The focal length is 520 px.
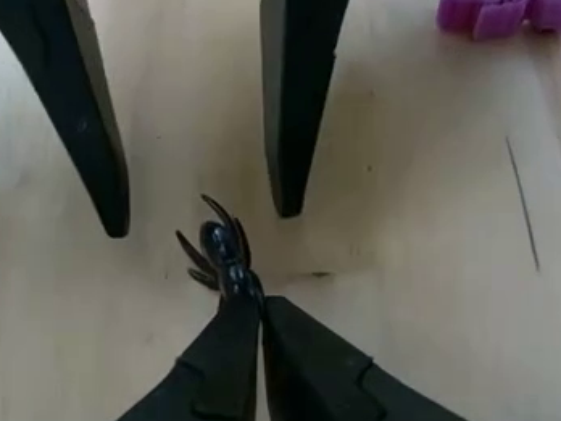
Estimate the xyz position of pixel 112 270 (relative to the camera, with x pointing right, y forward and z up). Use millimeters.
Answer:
(-43, 128, -15)

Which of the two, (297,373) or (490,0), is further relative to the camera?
(490,0)

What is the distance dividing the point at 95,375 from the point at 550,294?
101mm

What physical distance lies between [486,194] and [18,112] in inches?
5.37

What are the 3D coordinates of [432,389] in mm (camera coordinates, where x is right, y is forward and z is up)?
(30, 109, -36)

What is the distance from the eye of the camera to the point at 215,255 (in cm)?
12.2

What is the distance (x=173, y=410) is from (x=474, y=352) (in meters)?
0.074

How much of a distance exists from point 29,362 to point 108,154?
0.183ft

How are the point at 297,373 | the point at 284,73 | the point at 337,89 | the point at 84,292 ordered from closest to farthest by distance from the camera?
the point at 297,373 → the point at 284,73 → the point at 84,292 → the point at 337,89

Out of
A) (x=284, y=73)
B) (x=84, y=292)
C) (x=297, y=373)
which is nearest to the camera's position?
(x=297, y=373)

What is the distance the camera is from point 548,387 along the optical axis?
0.107 meters

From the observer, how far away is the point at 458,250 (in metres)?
0.123

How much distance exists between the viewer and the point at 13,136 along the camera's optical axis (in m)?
0.153

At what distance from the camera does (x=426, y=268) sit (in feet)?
0.398

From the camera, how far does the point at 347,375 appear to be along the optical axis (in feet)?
0.236

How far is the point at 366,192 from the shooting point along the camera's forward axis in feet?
0.433

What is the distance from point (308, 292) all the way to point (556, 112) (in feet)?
0.251

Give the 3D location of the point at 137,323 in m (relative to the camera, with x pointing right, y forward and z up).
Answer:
(-0.034, 0.121, -0.027)

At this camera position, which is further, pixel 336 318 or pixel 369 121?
pixel 369 121

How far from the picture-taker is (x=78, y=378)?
11.5 centimetres

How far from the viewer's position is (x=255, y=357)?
0.077m

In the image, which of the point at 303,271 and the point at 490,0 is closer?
the point at 303,271
